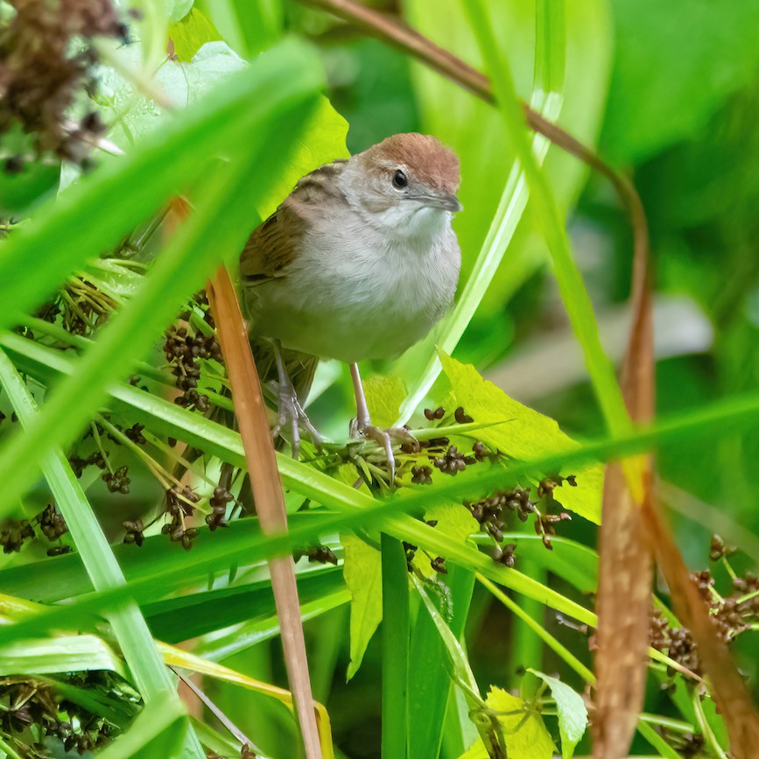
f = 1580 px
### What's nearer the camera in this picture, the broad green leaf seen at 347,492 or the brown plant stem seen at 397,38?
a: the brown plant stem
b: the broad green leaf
a: the brown plant stem

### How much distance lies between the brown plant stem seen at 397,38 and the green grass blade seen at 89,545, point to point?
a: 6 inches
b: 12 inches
a: 6 inches

